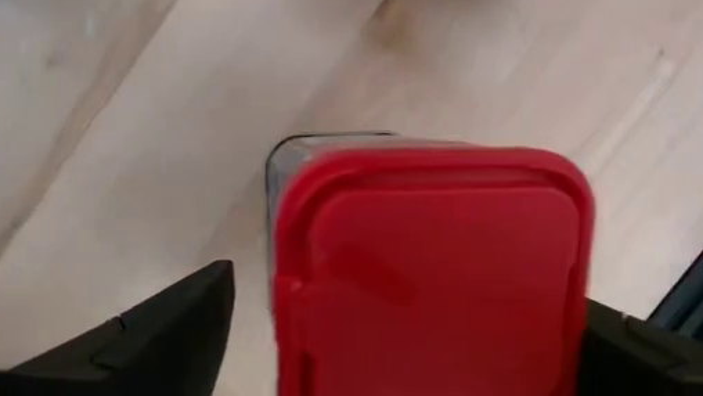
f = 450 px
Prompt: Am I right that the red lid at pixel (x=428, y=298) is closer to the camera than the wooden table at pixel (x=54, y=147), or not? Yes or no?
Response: Yes

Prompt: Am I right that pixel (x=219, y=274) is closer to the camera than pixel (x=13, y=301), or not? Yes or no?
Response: Yes

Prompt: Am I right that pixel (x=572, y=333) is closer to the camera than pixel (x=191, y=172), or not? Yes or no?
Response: Yes

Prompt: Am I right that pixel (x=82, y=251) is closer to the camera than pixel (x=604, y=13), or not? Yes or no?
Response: Yes

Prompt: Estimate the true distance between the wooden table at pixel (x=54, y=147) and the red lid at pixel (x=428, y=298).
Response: 11.7 centimetres

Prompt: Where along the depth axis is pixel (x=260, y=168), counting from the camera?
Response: 13.7 centimetres

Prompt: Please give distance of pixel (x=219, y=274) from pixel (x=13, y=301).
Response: 8.4 centimetres

